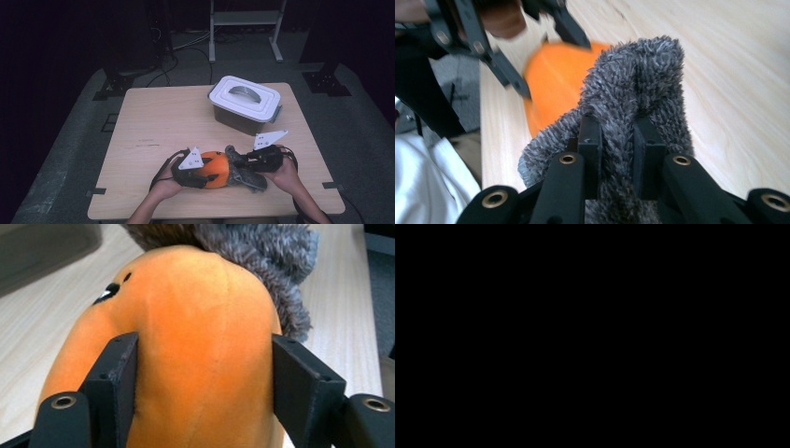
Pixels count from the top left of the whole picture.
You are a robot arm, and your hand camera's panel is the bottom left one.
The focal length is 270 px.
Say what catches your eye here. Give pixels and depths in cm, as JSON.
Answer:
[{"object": "orange plush toy", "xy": [194, 348], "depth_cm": 8.0}]

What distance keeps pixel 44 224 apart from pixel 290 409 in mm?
276

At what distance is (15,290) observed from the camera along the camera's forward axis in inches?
10.59

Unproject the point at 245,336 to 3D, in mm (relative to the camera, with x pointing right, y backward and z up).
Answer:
(14, -83, 0)

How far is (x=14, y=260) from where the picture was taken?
0.821ft

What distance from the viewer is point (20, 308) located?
25.4 centimetres

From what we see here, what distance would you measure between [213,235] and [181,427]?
0.260 ft

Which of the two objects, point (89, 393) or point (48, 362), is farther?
point (48, 362)

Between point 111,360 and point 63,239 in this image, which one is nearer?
point 111,360

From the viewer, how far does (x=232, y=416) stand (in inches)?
2.99

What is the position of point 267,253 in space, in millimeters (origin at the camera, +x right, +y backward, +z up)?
(31, -125, 37)

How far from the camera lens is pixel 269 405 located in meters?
0.084

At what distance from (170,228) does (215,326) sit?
5.6 cm

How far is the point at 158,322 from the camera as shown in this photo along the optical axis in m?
0.086

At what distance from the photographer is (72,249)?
0.287m

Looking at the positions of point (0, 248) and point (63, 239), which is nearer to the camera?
point (0, 248)

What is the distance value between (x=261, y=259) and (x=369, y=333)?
6.35 inches

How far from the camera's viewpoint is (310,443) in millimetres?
74
